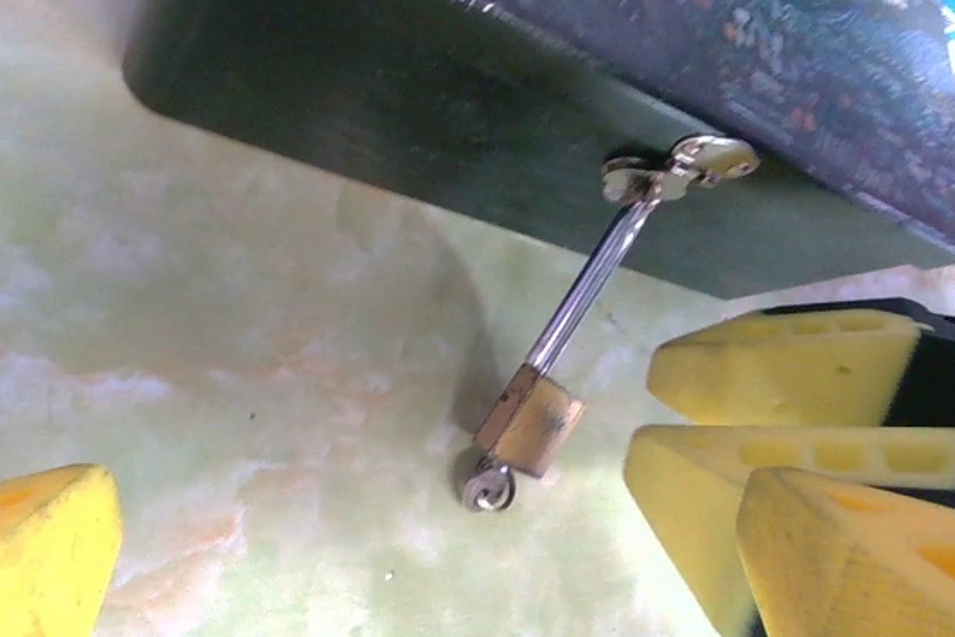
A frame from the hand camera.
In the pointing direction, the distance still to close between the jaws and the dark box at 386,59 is 2.6 inches.
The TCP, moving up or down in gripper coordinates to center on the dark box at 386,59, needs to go 1.6 inches up.
